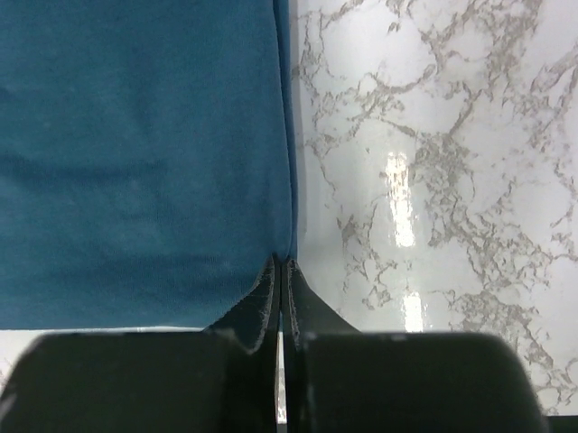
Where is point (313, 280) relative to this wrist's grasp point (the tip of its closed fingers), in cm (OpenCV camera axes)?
(1.4, 0.7, 0.6)

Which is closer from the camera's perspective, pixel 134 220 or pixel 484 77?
pixel 484 77

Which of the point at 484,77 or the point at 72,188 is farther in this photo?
the point at 72,188

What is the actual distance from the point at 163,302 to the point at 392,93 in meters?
0.131

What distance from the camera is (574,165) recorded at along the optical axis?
131 mm

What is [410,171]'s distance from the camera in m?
0.141

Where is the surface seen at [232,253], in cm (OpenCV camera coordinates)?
(-2.4, 1.6, 15.2)

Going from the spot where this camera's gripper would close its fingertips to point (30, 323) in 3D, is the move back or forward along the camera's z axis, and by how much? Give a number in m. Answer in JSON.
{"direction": "forward", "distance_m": 0.019}

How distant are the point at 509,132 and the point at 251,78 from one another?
10.1cm

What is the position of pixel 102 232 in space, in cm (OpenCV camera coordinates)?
(-8.2, 0.7, 15.5)

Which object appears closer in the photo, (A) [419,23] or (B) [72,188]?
(A) [419,23]

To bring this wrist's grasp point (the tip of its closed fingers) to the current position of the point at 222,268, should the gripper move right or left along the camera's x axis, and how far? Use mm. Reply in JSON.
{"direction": "left", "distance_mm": 26}

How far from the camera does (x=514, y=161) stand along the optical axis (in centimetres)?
13.4

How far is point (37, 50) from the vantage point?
14.2 cm

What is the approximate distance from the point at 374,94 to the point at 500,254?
0.270ft

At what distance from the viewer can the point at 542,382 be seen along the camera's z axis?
149mm

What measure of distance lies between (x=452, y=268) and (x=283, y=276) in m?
0.074

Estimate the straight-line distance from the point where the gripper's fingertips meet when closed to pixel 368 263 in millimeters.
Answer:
37

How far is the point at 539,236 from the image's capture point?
5.43 inches

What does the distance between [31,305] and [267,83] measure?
0.490 ft

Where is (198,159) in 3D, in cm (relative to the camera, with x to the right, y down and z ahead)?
(-3.7, -2.4, 14.6)

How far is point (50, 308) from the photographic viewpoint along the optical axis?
0.164 metres

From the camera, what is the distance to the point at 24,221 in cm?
15.8

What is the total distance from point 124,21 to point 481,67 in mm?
138

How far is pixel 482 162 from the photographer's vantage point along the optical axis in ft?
0.446
